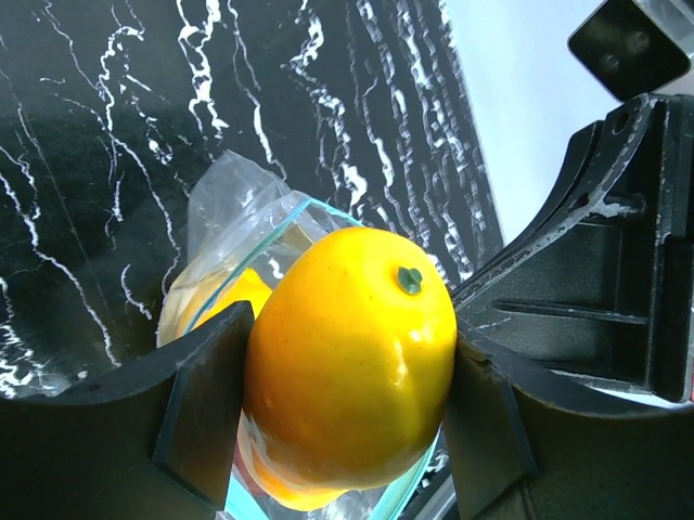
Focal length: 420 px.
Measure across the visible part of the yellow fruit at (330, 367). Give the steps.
Real size ≈ 5.7 cm
Edges: (246, 359), (450, 380)
Size in the image = √((450 − 246)² + (380 − 359)²) = 205 px
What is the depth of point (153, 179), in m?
0.302
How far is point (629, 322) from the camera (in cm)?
14.1
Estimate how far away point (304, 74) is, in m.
0.398
